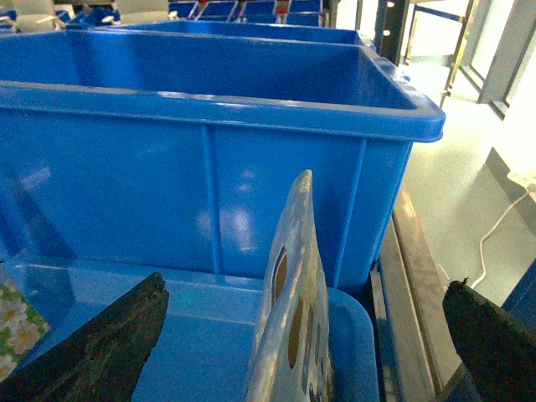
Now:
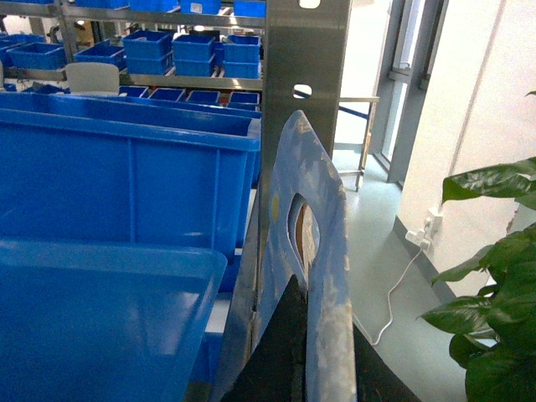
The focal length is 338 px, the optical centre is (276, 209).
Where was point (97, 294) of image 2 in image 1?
[176, 370]
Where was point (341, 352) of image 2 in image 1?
on the gripper
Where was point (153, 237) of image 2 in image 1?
[246, 268]
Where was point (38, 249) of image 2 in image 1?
[91, 281]
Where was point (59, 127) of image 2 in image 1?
[87, 112]
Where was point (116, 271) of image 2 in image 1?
[198, 318]
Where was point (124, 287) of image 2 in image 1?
[213, 355]
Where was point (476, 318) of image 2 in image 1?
out of view
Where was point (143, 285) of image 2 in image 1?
[240, 351]
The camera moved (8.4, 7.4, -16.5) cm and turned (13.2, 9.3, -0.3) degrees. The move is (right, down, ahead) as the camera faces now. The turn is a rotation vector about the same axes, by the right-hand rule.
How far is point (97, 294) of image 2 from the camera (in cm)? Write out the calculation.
In image 1: (176, 370)
Lens distortion: small
Without the rotation = (176, 370) rotated by (-13.2, -9.3, 0.3) degrees = (89, 496)
Shift in y = 496 − 294 = 202 px
Pixels from centre = 496 − 209 = 287 px
Depth = (focal length × move down − pixels from centre × move ahead) / shift = (338 × 7.4 − 287 × (-16.5)) / 202 = (2501.2 − (-4735.5)) / 202 = 7236.7 / 202 = 35.8 cm
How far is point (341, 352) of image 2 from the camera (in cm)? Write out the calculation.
In image 1: it moves with the camera, so can't triangulate
Depth by eye ≈ 6.6 cm
